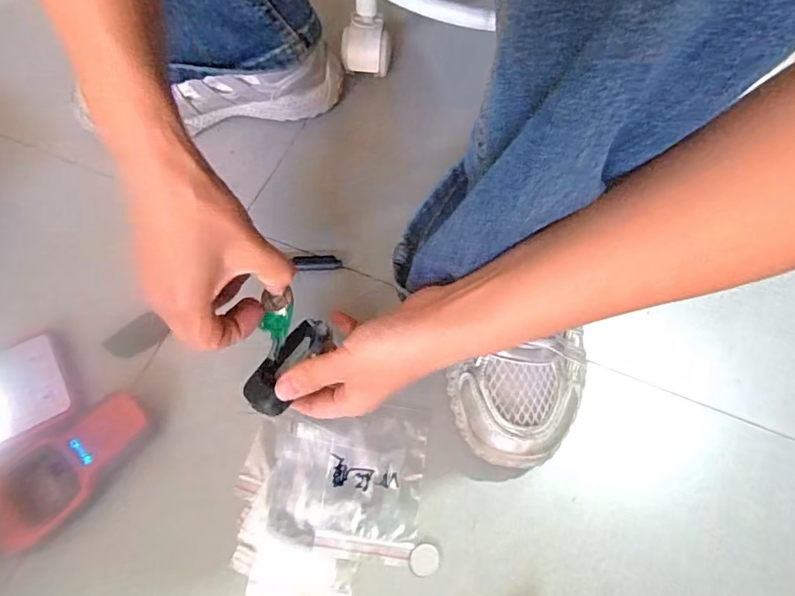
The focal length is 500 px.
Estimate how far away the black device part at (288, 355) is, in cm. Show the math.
Edge pixels: (323, 322), (254, 409)
True span ≈ 7.3 cm
Span in pixels = √((323 − 254)² + (409 − 322)²) = 111 px
Distance = focal length × true span ÷ span in pixels = 500 × 7.3 ÷ 111 = 32.9 cm
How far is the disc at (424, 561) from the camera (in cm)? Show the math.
Edge pixels: (424, 542), (424, 577)
True span ≈ 2.4 cm
Span in pixels = 577 − 542 = 35 px
Distance = focal length × true span ÷ span in pixels = 500 × 2.4 ÷ 35 = 34.3 cm
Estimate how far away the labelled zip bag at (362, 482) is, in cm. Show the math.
Edge pixels: (266, 491), (419, 491)
True span ≈ 10.9 cm
Span in pixels = 419 − 266 = 153 px
Distance = focal length × true span ÷ span in pixels = 500 × 10.9 ÷ 153 = 35.6 cm
